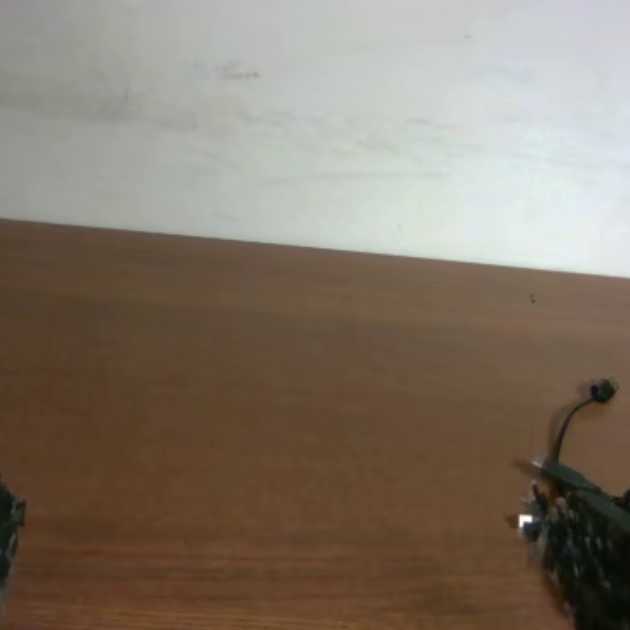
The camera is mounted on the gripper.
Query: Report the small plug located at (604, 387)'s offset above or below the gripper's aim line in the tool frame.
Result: 16.9 centimetres down
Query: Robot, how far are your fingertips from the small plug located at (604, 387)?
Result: 41.6 centimetres
